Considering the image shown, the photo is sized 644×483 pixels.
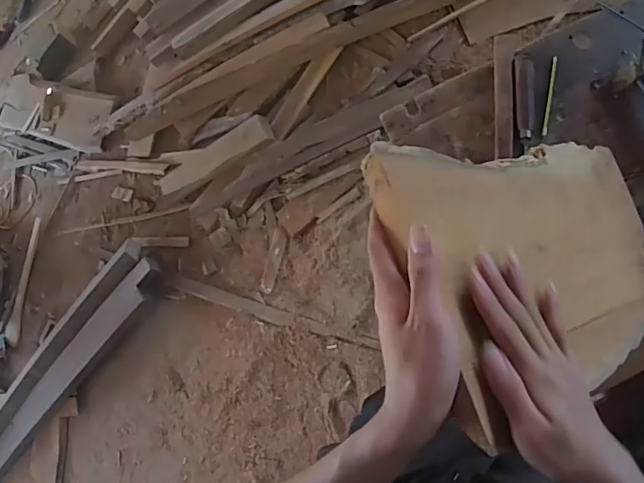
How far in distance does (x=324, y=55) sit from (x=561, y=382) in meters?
1.67

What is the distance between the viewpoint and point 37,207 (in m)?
2.38

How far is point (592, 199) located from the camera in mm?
579

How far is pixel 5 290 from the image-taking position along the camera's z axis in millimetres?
2279

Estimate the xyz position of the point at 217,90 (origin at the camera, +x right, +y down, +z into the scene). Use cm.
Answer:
(-41.2, -57.5, 193.2)

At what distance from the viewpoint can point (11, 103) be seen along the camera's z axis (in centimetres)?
250.1

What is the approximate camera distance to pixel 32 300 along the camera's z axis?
2259 millimetres

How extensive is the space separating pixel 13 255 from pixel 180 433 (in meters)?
1.31

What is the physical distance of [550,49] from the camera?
755 millimetres

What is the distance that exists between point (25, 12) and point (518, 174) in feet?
12.10

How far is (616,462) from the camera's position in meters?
0.32

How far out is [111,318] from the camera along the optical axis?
74.56 inches

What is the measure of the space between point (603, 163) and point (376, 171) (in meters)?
0.44

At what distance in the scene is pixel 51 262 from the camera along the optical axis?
2222mm

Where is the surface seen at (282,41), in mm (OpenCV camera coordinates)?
(-157, -715, 1788)

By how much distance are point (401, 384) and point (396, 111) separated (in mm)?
586

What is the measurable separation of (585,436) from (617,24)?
0.72m

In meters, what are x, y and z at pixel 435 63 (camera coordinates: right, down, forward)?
(0.375, -0.605, 1.678)
